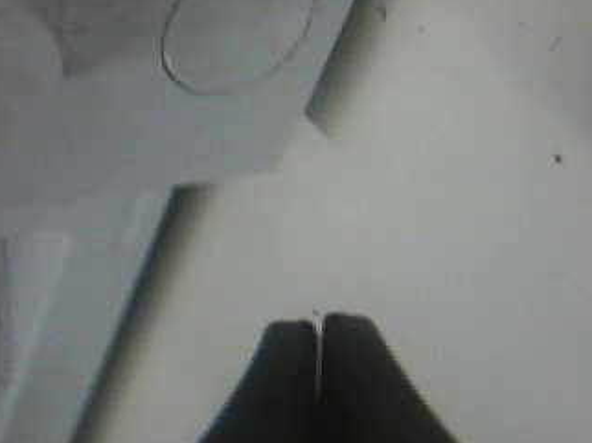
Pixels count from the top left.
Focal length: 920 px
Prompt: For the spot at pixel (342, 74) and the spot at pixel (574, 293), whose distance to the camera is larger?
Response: The spot at pixel (342, 74)

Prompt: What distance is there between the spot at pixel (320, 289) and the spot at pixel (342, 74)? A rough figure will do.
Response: Roughly 6 centimetres

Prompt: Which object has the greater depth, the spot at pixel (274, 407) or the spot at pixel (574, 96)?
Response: The spot at pixel (574, 96)

